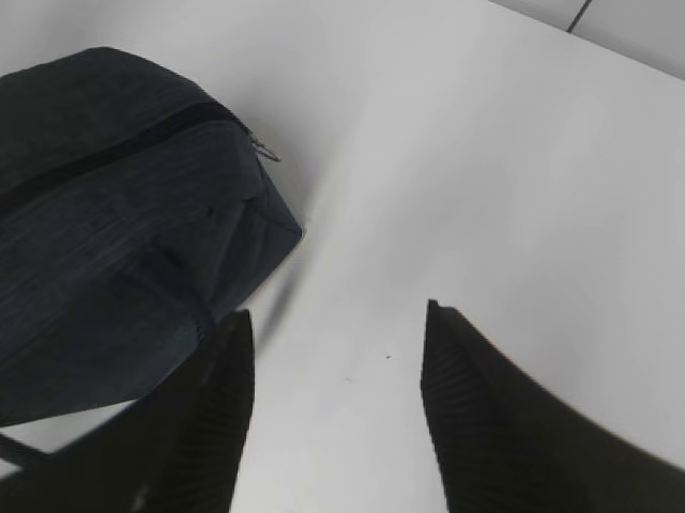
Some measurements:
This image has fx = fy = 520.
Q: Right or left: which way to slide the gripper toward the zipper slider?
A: left
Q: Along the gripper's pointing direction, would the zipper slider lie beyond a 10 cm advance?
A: yes
